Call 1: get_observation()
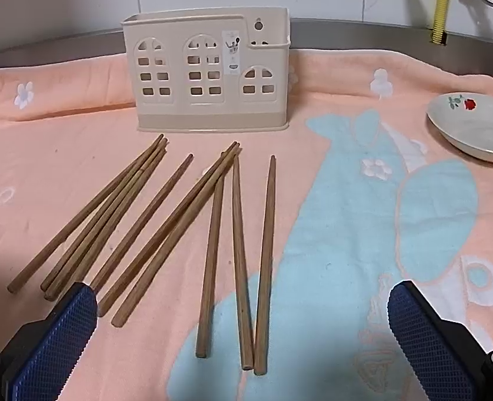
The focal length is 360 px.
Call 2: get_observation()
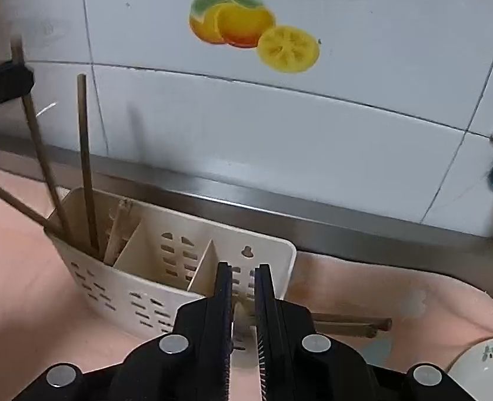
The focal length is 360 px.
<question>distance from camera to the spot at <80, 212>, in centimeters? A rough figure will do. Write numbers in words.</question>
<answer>thirty centimetres</answer>
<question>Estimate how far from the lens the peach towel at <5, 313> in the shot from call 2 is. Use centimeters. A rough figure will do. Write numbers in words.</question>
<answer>thirty-four centimetres</answer>
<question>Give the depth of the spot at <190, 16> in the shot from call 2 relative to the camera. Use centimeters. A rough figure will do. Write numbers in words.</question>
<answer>twenty-five centimetres</answer>
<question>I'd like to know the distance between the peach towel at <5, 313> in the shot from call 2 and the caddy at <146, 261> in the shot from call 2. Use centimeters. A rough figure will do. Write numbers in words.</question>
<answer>twenty-one centimetres</answer>
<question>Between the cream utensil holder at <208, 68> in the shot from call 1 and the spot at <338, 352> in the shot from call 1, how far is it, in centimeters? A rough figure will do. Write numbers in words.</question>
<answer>thirty-two centimetres</answer>
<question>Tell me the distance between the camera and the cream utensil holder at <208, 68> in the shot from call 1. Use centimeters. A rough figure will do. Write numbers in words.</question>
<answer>thirty-nine centimetres</answer>
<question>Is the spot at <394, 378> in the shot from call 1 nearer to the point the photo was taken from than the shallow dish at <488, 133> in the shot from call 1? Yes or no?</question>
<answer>yes</answer>
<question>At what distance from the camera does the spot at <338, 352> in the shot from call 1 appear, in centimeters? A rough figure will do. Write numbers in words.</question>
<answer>twenty-one centimetres</answer>
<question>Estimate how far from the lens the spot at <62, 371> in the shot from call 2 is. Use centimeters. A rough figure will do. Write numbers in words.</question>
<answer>six centimetres</answer>
